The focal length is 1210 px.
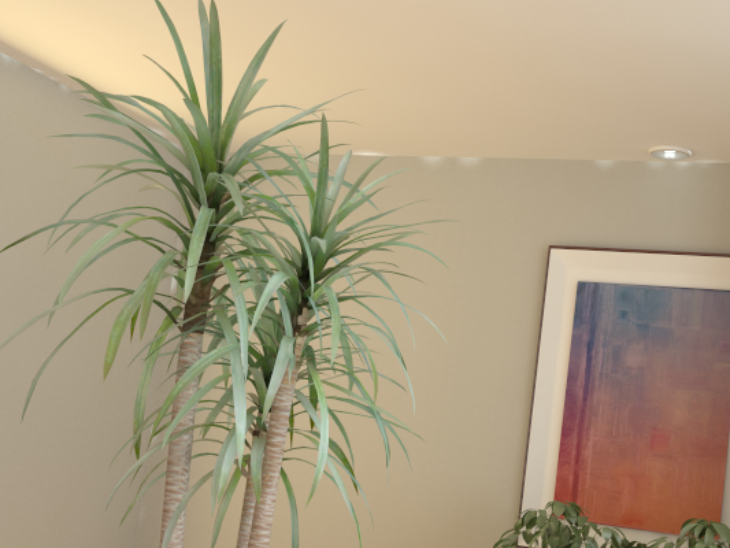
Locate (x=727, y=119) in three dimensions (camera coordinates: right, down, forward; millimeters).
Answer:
(1783, -754, 5934)

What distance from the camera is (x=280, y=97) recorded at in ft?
21.6

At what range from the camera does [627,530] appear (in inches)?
256

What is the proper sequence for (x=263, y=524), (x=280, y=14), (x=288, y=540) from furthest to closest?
(x=288, y=540) → (x=280, y=14) → (x=263, y=524)

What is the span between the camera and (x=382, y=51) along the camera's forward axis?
5.61 metres

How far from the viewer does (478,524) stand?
687 cm

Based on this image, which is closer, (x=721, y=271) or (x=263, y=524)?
(x=263, y=524)

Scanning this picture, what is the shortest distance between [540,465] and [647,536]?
2.33 feet

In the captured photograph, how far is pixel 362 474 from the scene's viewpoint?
7.21 m

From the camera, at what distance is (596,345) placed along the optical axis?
22.1ft

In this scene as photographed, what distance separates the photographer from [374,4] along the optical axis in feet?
16.6

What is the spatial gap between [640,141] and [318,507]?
287 cm

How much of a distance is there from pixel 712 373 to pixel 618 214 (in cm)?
106

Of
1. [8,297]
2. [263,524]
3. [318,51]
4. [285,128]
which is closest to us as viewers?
[263,524]

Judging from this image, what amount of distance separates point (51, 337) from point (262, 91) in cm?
185

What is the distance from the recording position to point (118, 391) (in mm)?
7496

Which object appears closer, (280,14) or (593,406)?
(280,14)

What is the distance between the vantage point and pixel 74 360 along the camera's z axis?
7092 mm

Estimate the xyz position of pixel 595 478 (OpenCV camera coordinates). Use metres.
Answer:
(1.28, 1.14, 6.61)

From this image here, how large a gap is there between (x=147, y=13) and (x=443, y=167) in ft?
7.87

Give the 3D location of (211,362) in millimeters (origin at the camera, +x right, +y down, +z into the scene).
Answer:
(-269, 156, 2125)

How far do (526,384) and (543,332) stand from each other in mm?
317

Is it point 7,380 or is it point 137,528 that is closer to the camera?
point 7,380
